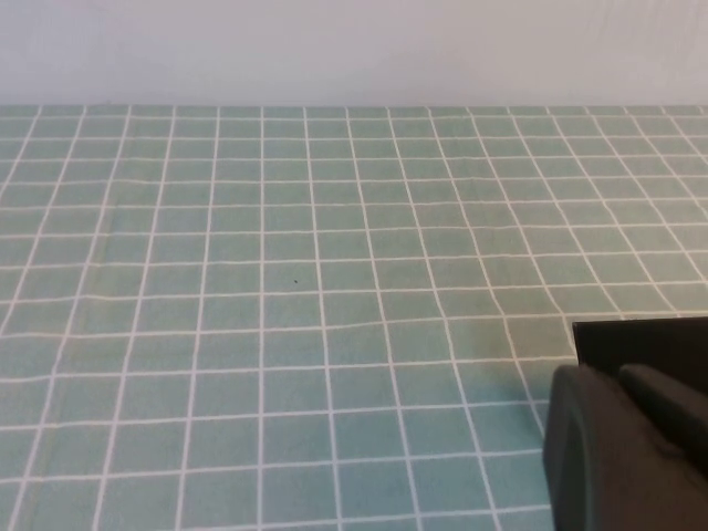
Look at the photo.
farther target (the point at 31,233, the pale wall @ 354,50): the pale wall @ 354,50
the point at 287,160 z distance from camera: 66.8 centimetres
estimated depth of the point at 344,174: 65.3 centimetres
camera range to the point at 202,250: 56.7 centimetres
the point at 535,47 distance from viewpoint: 72.6 centimetres
